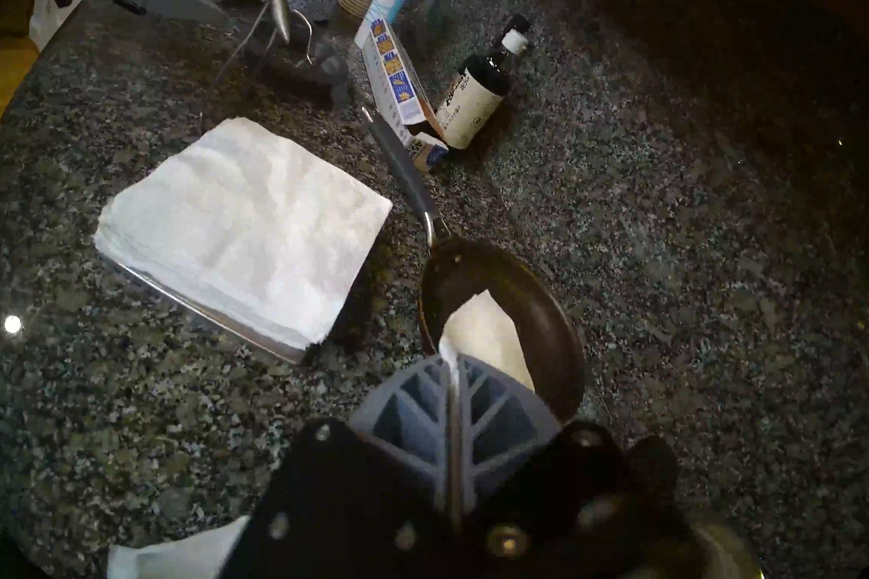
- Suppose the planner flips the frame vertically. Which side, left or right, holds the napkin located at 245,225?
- left
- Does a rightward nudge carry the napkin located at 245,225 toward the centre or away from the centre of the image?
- toward the centre
